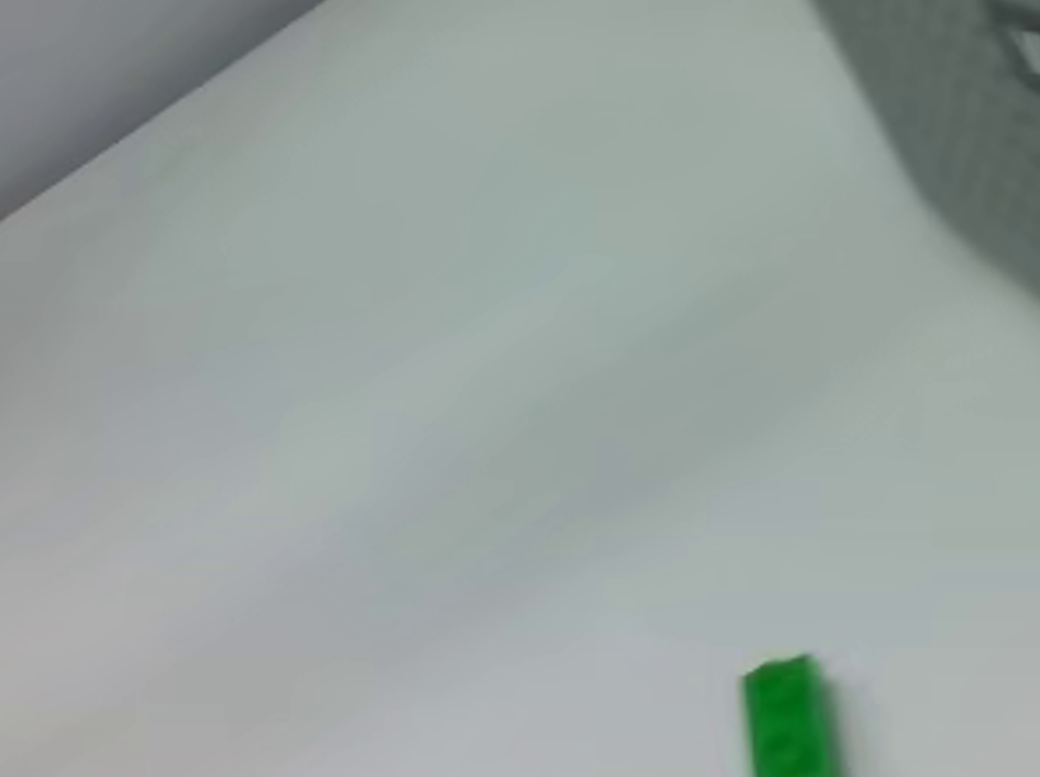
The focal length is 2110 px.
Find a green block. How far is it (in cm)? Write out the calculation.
Pixel: (786, 698)
Edges: (750, 749), (835, 730)
Apparent size = sqrt((835 - 750)^2 + (749 - 730)^2) = 87 px
Real size: about 1.7 cm
Depth = focal length * real size / apparent size = 2110 * 1.7 / 87 = 41.2 cm
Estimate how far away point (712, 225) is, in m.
0.568
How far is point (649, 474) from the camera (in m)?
0.501
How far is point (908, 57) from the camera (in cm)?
44.0
